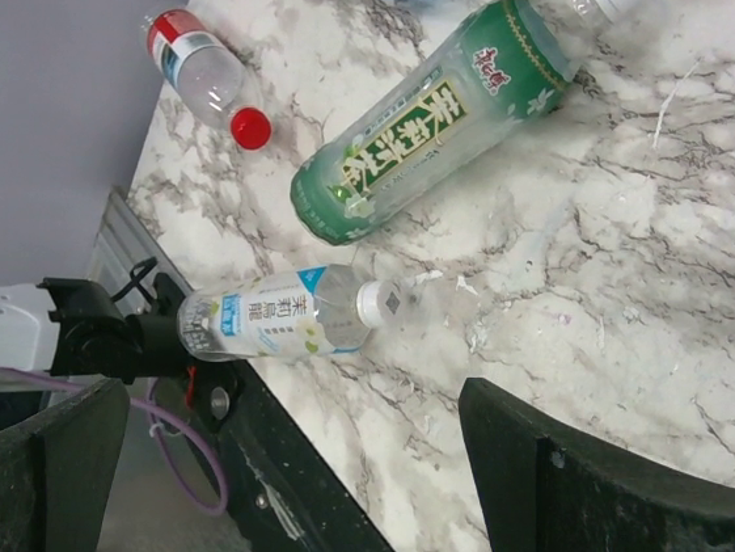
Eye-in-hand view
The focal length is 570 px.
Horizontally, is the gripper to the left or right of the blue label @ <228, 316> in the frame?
Right.
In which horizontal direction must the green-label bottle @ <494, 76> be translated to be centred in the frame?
Left.
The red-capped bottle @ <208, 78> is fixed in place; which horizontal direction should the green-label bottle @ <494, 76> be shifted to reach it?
Left.
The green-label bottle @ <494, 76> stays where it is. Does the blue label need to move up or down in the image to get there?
Up.
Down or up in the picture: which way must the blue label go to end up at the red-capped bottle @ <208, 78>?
Up.
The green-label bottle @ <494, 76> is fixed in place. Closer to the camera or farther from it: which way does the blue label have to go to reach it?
Closer.
